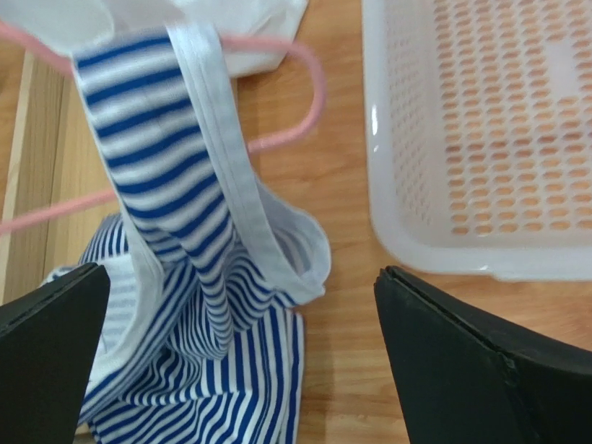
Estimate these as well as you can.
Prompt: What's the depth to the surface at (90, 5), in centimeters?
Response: Approximately 21.3 centimeters.

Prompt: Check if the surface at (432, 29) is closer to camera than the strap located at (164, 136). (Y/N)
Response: N

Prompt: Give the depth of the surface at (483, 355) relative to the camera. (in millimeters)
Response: 86 millimeters, roughly.

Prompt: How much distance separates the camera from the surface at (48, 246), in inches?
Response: Roughly 18.2 inches.

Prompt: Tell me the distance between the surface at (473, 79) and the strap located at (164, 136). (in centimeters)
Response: I get 32.5 centimeters.

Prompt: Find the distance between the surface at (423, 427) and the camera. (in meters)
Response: The camera is 0.114 meters from the surface at (423, 427).

